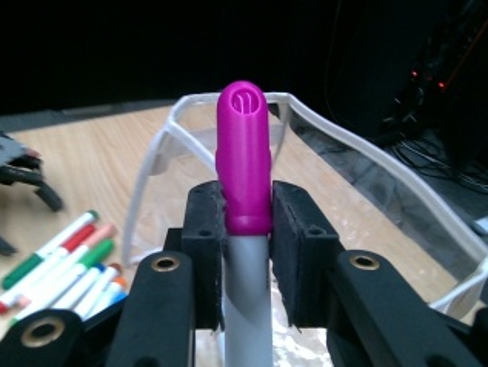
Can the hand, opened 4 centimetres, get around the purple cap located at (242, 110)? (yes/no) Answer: yes
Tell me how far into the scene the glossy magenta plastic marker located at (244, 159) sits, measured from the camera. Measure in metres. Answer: 0.103 metres.
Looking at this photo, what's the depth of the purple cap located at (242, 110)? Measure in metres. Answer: That's 0.117 metres.
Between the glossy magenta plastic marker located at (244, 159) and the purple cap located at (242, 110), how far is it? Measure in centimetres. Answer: I'd say 2.3 centimetres.
